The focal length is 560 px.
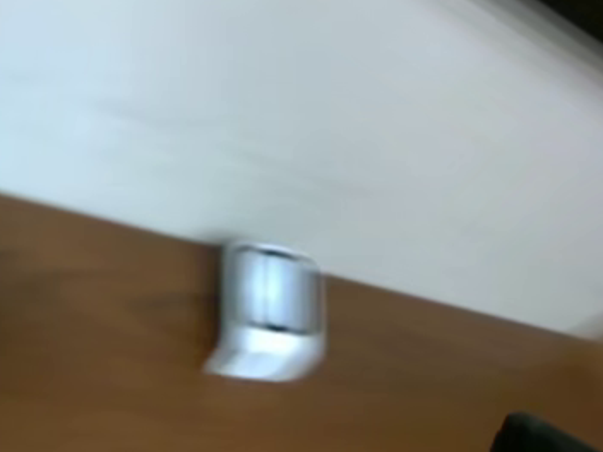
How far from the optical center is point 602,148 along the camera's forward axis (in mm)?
666

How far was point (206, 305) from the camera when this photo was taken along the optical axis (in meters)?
0.60

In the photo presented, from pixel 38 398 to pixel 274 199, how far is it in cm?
31.4

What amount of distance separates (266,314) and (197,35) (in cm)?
26.3

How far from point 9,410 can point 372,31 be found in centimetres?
42.6

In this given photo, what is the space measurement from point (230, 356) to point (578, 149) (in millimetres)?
444

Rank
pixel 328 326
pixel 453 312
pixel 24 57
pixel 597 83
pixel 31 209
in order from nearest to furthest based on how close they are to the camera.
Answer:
pixel 24 57, pixel 31 209, pixel 597 83, pixel 328 326, pixel 453 312

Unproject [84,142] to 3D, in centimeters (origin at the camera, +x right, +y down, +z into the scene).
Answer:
(-20.3, -7.8, 50.0)

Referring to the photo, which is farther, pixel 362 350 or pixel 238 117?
pixel 362 350

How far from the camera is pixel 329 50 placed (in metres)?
0.48

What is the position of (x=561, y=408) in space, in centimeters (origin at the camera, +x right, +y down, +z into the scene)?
(39.1, 28.0, 89.6)

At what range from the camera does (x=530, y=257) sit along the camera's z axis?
825 mm

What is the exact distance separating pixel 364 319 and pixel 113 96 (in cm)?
43.6

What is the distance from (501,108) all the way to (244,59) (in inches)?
10.60

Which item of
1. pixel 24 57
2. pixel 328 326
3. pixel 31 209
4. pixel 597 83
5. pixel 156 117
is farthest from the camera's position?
pixel 328 326

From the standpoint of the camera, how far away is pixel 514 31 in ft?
1.69

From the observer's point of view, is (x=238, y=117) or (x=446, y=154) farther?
(x=446, y=154)

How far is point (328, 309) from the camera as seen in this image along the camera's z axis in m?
0.72

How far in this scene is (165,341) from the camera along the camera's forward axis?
0.54m

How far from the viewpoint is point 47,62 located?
1.404 ft

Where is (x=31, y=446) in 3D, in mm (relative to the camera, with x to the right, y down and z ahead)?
(-210, 172, 403)

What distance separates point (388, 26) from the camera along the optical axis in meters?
0.48

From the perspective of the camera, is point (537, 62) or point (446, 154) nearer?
point (537, 62)
